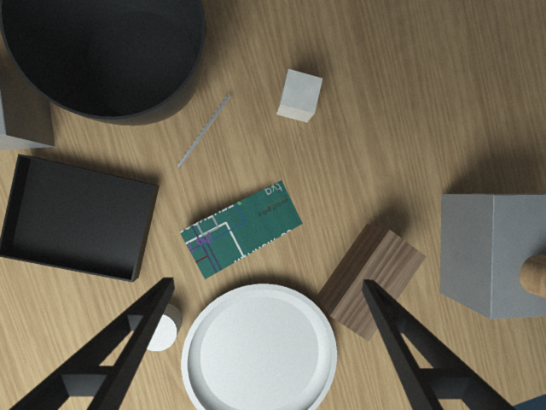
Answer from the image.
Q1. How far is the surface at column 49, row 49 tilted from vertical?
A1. 13°

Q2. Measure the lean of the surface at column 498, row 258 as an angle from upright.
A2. 90°

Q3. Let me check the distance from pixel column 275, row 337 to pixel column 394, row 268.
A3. 4.8in

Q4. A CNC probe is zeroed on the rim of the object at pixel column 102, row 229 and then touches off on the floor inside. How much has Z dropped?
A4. 0.4in

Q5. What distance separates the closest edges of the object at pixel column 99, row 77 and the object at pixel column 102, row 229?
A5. 1.6in

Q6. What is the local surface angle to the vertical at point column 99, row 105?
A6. 22°

